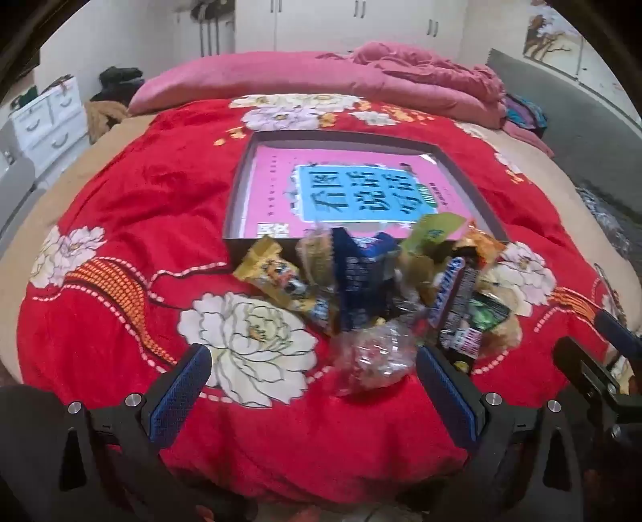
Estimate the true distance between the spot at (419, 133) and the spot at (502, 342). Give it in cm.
Just about 41.1 cm.
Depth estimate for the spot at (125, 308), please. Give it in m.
Its depth is about 0.172 m.
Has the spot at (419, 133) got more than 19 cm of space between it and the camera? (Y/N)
Y
